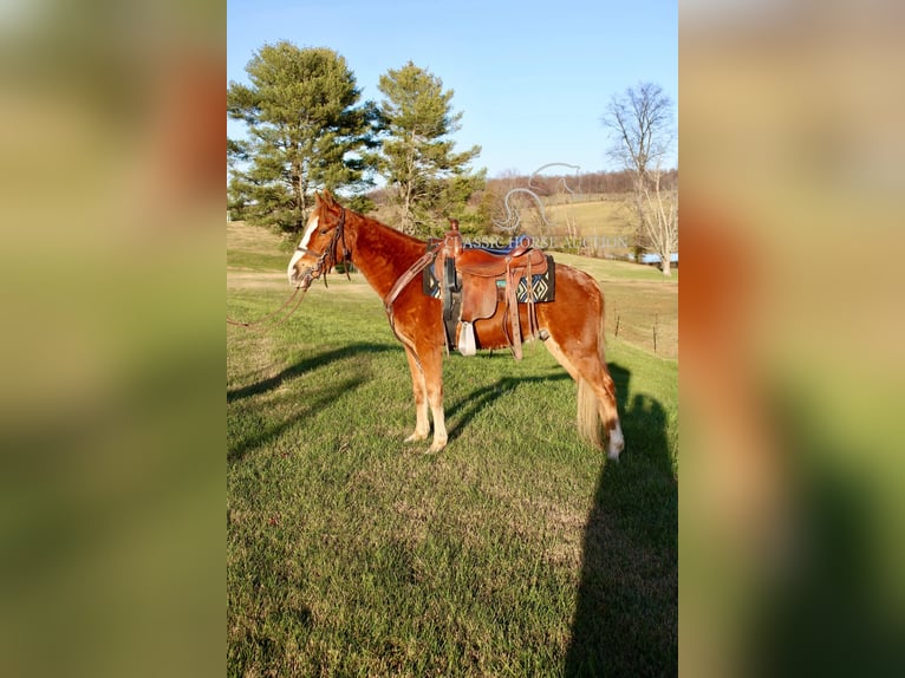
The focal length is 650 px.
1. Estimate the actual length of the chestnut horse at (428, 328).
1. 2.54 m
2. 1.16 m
1
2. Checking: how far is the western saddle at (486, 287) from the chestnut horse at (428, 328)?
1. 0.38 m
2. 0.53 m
2
